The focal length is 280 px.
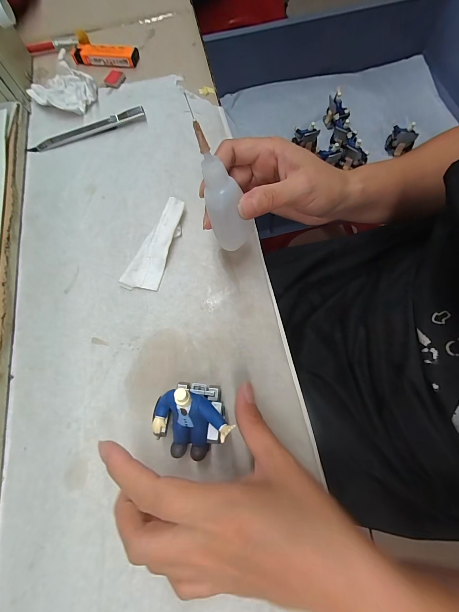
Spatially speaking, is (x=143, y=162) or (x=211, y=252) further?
(x=143, y=162)

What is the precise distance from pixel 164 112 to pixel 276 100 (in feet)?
1.570

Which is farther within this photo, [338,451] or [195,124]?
[338,451]

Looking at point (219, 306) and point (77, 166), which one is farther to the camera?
point (77, 166)

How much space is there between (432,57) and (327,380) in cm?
82.9

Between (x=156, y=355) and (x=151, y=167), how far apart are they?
199 mm

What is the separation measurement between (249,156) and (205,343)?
0.487ft

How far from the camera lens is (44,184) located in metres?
0.297

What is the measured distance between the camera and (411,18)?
597 mm

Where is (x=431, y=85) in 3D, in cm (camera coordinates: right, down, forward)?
(45.8, -50.1, 63.8)

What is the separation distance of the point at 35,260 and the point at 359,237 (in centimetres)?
36.1

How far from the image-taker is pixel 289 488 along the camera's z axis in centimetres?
14.7

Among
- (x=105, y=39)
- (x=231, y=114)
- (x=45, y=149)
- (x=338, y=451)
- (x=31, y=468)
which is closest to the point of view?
(x=31, y=468)

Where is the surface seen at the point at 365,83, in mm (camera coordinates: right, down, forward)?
(321, -528, 666)

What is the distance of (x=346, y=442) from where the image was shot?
0.281 meters

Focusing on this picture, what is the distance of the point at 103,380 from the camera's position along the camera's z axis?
0.746 feet

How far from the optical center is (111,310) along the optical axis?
24.6 cm

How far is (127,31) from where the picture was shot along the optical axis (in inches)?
14.71

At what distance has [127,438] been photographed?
0.211 meters

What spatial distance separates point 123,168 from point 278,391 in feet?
0.895

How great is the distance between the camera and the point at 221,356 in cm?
22.8

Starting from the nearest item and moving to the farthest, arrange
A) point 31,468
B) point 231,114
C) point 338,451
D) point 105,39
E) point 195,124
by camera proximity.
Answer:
point 195,124
point 31,468
point 338,451
point 105,39
point 231,114

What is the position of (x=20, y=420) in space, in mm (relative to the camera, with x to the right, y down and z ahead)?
(-164, 90, 221)
